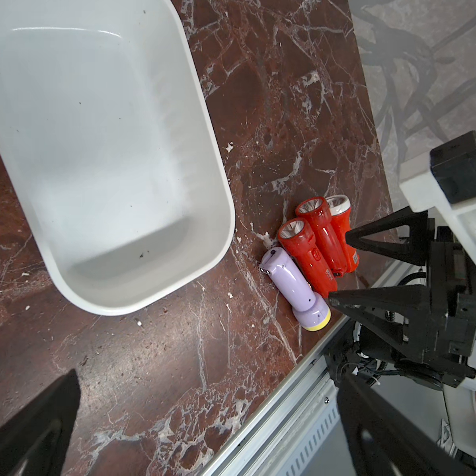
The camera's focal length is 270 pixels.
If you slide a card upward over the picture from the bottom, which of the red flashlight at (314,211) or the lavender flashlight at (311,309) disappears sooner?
the lavender flashlight
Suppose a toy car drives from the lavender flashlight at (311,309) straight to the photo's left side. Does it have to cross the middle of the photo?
yes
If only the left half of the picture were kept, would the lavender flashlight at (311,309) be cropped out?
yes
